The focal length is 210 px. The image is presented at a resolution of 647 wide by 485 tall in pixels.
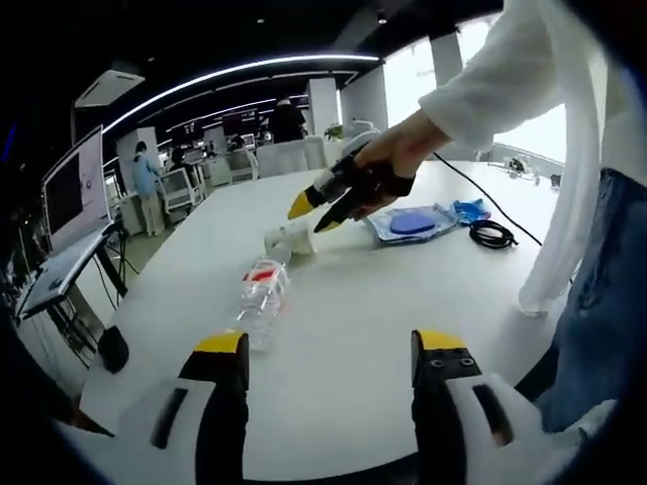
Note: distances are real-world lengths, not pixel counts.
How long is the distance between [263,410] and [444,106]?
362 millimetres

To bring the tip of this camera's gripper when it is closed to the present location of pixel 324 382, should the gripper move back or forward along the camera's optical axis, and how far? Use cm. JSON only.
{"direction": "forward", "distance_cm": 5.5}

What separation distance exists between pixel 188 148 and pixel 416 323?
12.656ft

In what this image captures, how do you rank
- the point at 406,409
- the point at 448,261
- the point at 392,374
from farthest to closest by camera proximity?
the point at 448,261 → the point at 392,374 → the point at 406,409

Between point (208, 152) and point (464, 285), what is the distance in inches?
174.80

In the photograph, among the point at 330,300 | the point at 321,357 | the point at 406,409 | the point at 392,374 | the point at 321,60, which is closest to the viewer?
the point at 406,409

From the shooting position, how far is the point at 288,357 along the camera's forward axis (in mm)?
208

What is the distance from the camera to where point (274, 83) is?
4.554 meters

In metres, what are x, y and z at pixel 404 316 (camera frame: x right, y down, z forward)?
(0.094, 0.096, 0.242)

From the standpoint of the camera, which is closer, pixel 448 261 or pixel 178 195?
pixel 448 261

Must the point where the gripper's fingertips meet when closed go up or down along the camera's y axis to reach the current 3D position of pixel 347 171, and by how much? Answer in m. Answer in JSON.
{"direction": "up", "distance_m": 0.146}

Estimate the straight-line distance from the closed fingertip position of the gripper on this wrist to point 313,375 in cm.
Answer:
10.9

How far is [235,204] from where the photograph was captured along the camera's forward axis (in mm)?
737

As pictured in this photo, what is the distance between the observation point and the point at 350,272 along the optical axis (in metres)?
0.334

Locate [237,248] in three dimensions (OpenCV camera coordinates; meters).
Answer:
(-0.205, 0.017, 0.440)

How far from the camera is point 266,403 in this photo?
0.157 m

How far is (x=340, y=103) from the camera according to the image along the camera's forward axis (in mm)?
5652

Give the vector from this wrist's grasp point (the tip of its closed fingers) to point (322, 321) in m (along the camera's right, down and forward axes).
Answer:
(-0.006, 0.051, 0.128)

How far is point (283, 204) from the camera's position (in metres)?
0.659

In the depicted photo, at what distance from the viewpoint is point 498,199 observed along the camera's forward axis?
56.7 cm

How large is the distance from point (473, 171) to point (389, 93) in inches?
153.72

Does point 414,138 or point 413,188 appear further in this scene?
point 413,188

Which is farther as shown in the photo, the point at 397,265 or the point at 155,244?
the point at 155,244

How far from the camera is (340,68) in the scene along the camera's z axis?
4230mm

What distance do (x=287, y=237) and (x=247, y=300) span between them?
0.476 ft

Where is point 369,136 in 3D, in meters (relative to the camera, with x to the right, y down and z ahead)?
(0.059, -0.154, 0.288)

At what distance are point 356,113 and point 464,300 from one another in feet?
20.604
